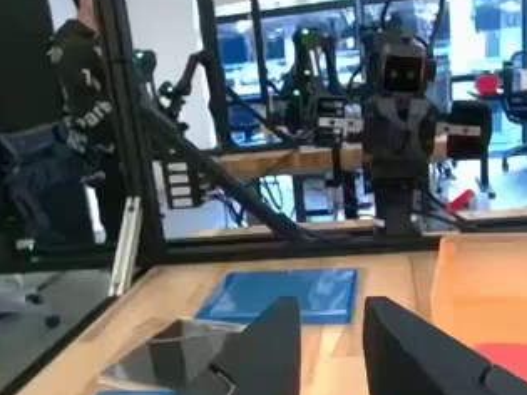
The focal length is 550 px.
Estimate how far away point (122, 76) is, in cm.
72.2
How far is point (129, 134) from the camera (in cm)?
74.3
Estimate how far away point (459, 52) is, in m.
4.303
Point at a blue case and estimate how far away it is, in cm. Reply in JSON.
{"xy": [246, 293], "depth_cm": 66.8}
